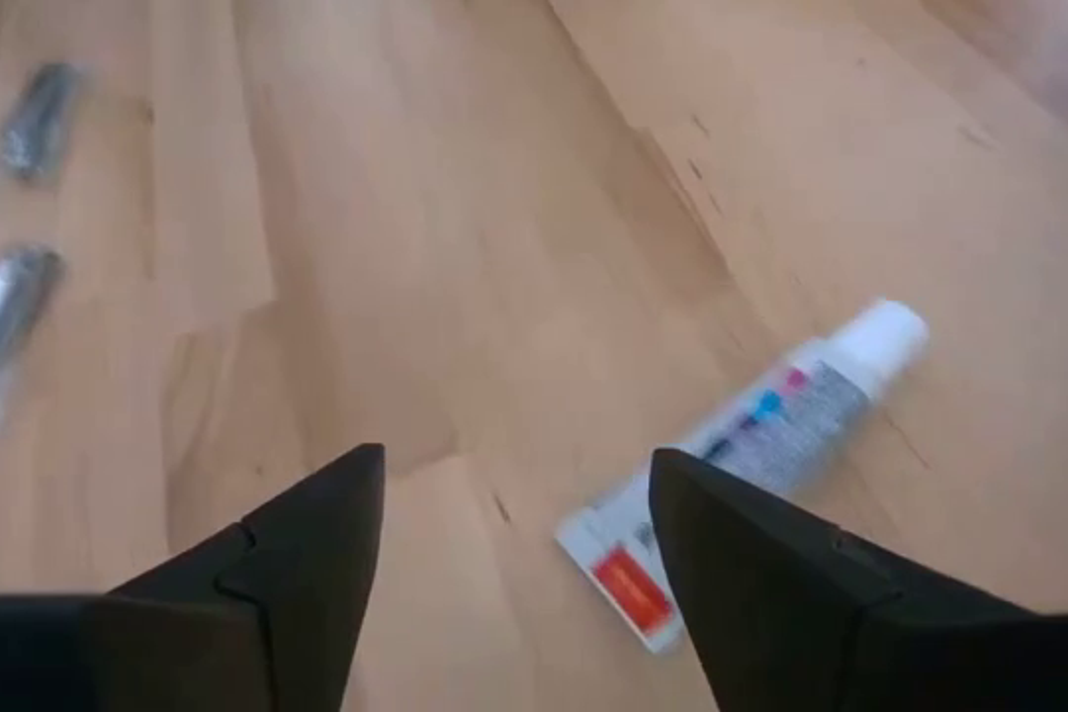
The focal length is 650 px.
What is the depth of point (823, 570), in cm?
6.4
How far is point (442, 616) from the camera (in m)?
0.163
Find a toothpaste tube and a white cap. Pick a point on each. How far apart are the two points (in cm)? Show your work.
Toothpaste tube: at (772, 438), depth ≈ 14.9 cm
White cap: at (881, 339), depth ≈ 15.3 cm
Difference across the image ≈ 3.7 cm
Depth difference = 15.3 - 14.9 = 0.4 cm
Total distance = √(difference across the image² + depth difference²) = √(3.7² + 0.4²) = 3.7 cm
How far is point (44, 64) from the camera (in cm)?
34.0
